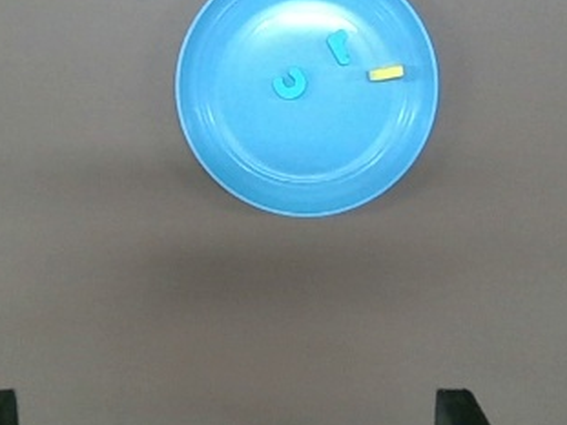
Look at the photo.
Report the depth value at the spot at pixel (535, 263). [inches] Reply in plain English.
The spot at pixel (535, 263) sits about 23.3 inches away.

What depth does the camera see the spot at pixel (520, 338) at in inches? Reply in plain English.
The depth is 24.0 inches.

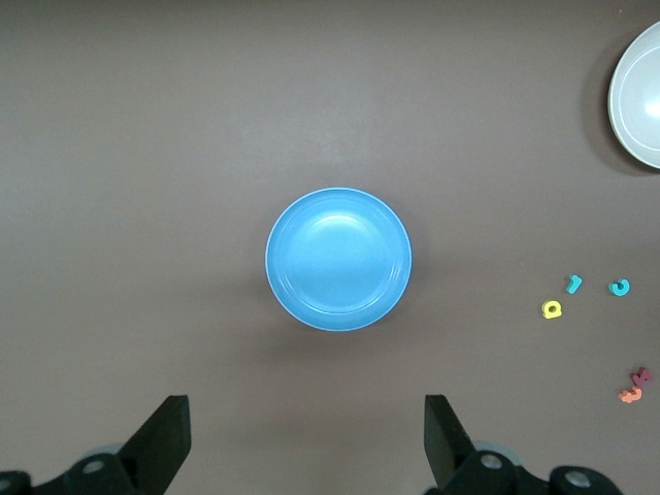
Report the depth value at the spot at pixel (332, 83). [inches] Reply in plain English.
The spot at pixel (332, 83) sits about 21.1 inches away.

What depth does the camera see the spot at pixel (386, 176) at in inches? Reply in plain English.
The depth is 21.8 inches.

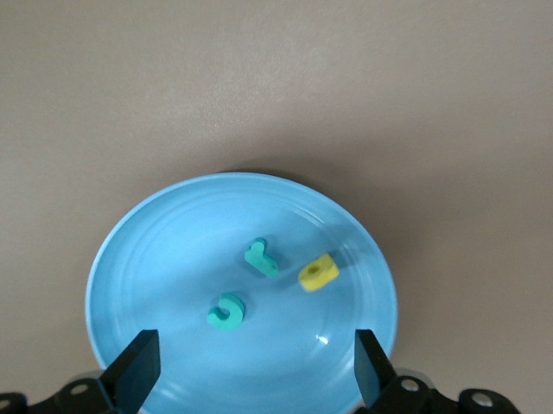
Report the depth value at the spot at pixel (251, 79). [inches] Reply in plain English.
The spot at pixel (251, 79) sits about 7.9 inches away.

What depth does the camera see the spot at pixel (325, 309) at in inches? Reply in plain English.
The depth is 9.1 inches.

